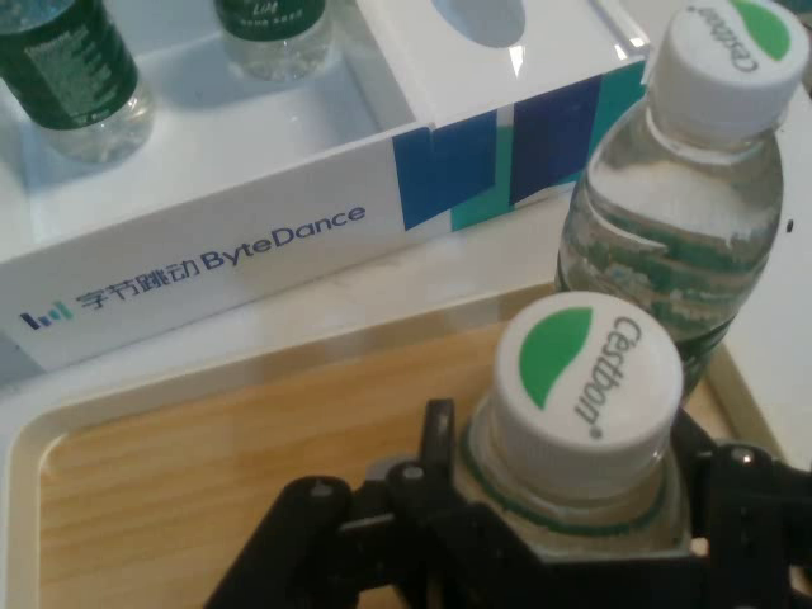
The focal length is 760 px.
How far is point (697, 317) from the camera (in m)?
0.221
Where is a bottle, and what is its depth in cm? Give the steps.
Position in the image: (675, 216)
Opposite edges: (613, 129), (777, 227)
Apparent span = sqrt((777 - 613)**2 + (227 - 129)**2) = 191 px
Actual span ~ 4.9 cm
Distance from the camera = focal length * actual span / apparent span = 760 * 4.9 / 191 = 19.5 cm
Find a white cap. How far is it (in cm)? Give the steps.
Position in the image: (588, 387)
Opposite edges: (572, 496), (600, 295)
Apparent span = sqrt((600 - 572)**2 + (496 - 295)**2) = 203 px
Actual span ~ 4.0 cm
Distance from the camera = focal length * actual span / apparent span = 760 * 4.0 / 203 = 15.0 cm
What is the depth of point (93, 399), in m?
0.322
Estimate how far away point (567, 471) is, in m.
0.140
